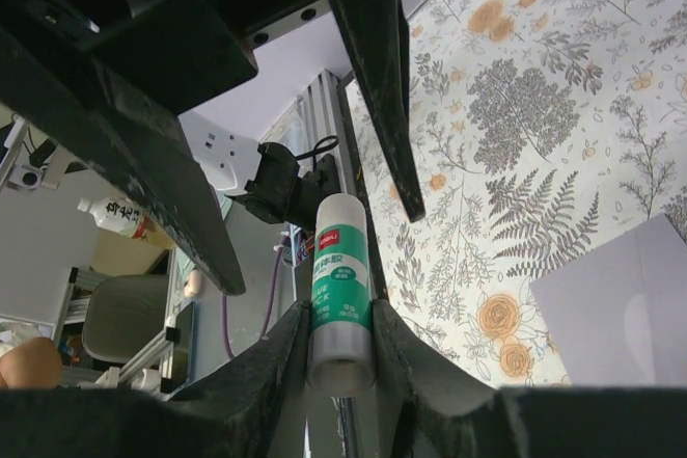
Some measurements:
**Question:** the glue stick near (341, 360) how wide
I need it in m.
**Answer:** Around 0.018 m.

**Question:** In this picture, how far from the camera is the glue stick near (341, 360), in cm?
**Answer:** Around 12.1 cm.

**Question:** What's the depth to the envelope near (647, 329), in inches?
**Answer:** Around 12.0 in.

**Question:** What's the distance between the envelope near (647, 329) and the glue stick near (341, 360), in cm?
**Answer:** Around 27.9 cm.

